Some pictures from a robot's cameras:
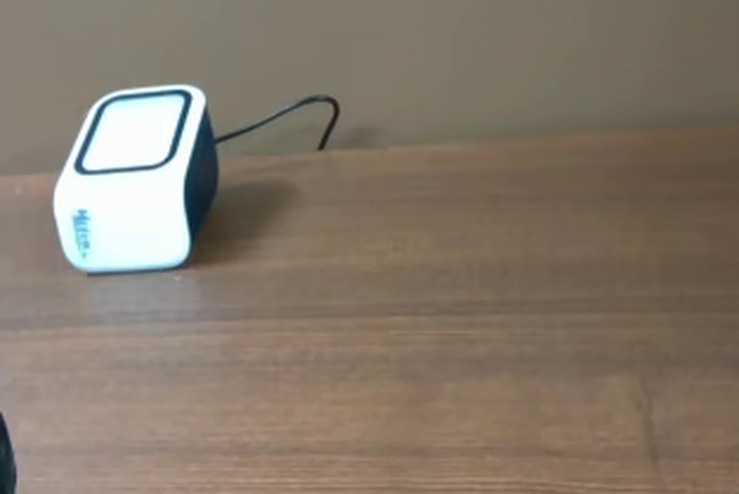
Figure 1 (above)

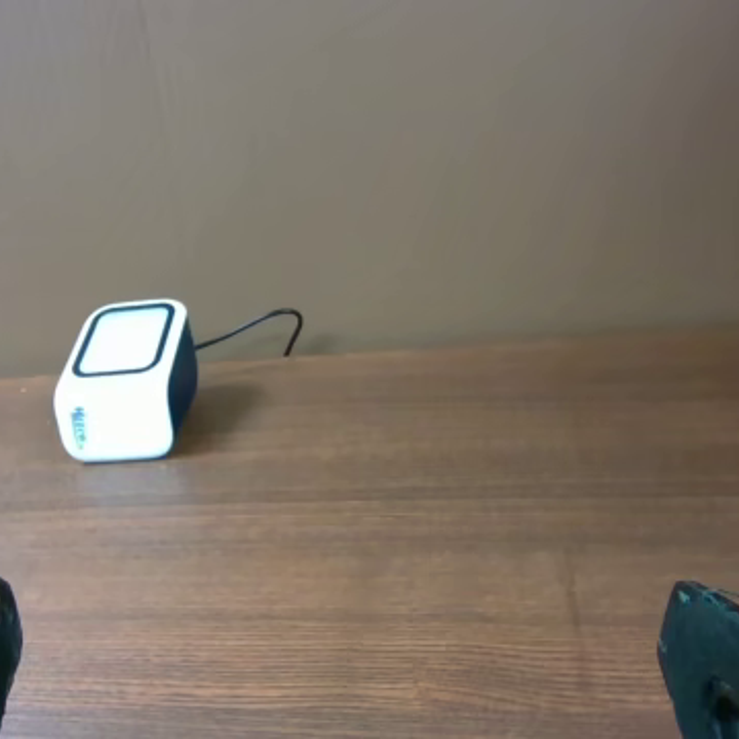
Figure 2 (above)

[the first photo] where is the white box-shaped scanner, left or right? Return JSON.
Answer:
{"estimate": "left"}
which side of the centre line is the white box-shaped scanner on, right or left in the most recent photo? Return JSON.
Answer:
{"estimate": "left"}
